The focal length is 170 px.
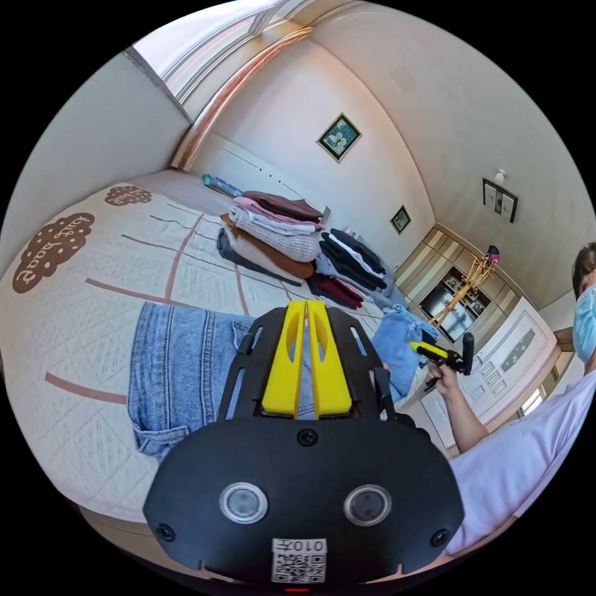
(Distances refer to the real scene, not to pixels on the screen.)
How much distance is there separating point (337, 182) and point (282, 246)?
283.0 centimetres

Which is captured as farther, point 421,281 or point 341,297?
point 421,281

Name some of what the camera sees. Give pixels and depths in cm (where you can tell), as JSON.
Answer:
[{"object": "bed", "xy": [74, 347]}, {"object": "jeans", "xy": [180, 366], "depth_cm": 22.1}]

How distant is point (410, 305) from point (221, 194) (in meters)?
5.414

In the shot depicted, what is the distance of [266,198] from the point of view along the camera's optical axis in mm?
580

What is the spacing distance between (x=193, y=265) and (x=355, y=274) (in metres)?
0.799

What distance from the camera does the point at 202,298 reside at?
434 millimetres

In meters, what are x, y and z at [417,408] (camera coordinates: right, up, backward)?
(1.902, -1.676, -2.101)

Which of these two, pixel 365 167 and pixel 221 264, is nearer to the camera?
pixel 221 264

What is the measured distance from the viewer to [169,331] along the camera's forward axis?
237mm

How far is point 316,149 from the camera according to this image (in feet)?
6.932

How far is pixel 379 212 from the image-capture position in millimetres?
3343

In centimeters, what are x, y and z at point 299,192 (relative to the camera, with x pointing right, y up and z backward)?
(1.0, 184.1, -253.5)

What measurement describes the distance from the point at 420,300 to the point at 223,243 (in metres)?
5.528

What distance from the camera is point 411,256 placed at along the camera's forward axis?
4.787 m

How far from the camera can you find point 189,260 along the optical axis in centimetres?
50.9

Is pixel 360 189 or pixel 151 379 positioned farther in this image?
pixel 360 189

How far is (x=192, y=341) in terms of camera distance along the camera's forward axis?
0.843 ft
